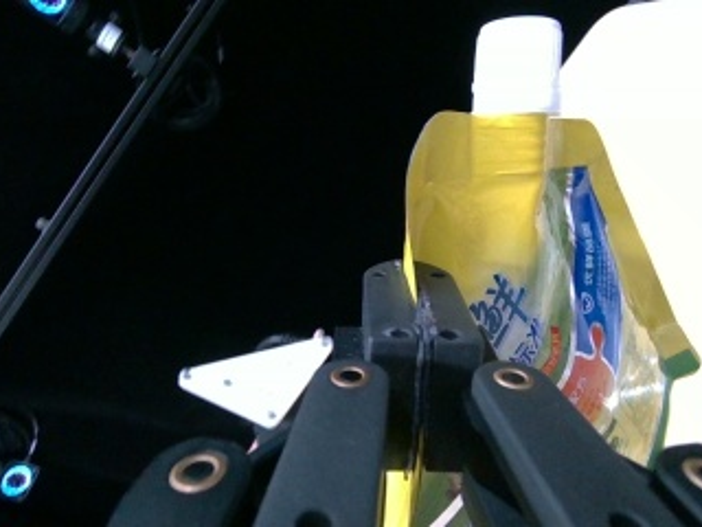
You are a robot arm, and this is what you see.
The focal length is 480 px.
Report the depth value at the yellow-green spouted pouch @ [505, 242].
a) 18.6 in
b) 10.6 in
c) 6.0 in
c
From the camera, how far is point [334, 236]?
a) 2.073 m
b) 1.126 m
b
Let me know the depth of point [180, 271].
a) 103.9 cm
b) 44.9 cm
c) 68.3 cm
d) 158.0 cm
a
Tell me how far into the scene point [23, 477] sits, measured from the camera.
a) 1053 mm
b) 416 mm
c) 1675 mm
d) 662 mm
a
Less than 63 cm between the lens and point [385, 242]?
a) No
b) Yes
a
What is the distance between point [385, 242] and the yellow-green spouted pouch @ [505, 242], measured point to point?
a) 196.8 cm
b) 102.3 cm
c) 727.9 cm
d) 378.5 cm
b
